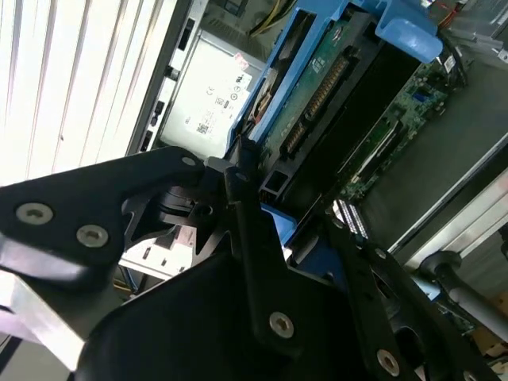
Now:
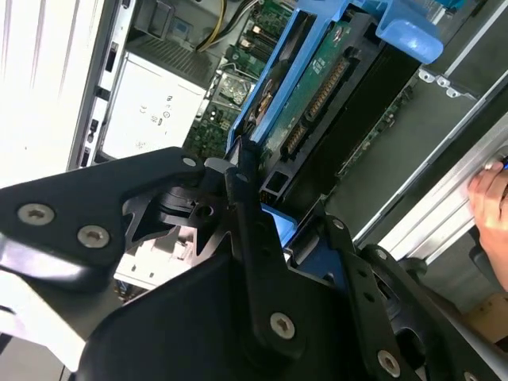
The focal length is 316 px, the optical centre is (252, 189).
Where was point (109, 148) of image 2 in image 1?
[170, 132]
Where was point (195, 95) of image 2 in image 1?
hidden
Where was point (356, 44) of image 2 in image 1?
moved
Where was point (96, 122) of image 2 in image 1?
[162, 104]
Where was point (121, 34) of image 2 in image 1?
[198, 10]
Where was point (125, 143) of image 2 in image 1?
[187, 127]
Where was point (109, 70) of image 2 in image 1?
[182, 48]
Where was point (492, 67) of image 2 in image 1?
out of view
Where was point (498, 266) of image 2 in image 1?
out of view
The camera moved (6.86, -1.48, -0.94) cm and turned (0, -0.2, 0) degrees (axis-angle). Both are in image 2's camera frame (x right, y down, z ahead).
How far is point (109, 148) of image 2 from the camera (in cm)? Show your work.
Match in image 1: (170, 132)
Lens distortion: small
Corrected for the turn = (170, 132) rotated by (0, 0.2, 0) degrees = (171, 132)
Disparity in x = 171 - 109 = 62 px
Pixels from centre = 171 - 252 = -81 px
Depth = (focal length * move right - pixels from centre * move ahead) / disparity = (316 * 6.86 - (-81) * (-0.94)) / 62 = (2167.76 - 76.14) / 62 = 2091.62 / 62 = 33.7 cm
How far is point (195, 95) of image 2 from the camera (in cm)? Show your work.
Match in image 1: hidden, so can't triangulate
Estimated depth ~ 30.3 cm
